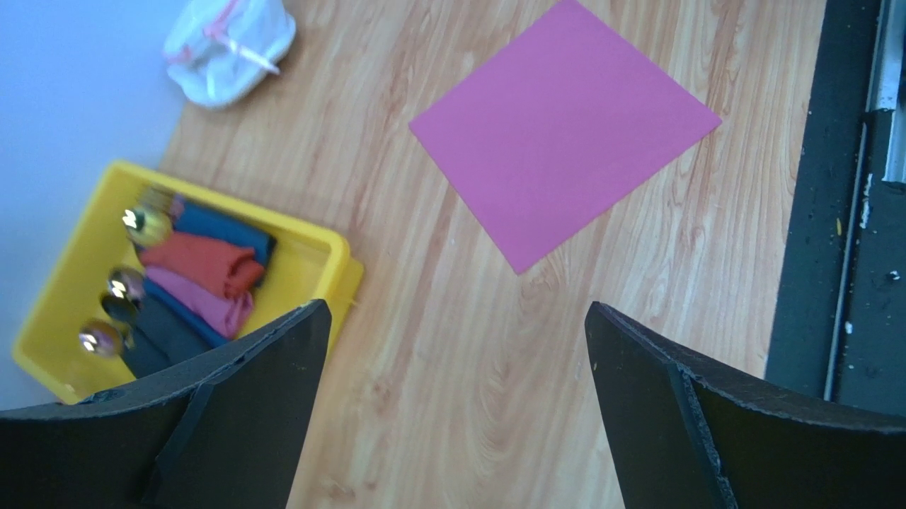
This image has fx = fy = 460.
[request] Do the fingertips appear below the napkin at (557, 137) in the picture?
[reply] Yes
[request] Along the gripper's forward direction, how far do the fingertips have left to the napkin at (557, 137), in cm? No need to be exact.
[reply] Roughly 26 cm
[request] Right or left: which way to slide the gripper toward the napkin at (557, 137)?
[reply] Right
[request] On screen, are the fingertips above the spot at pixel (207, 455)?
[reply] Yes
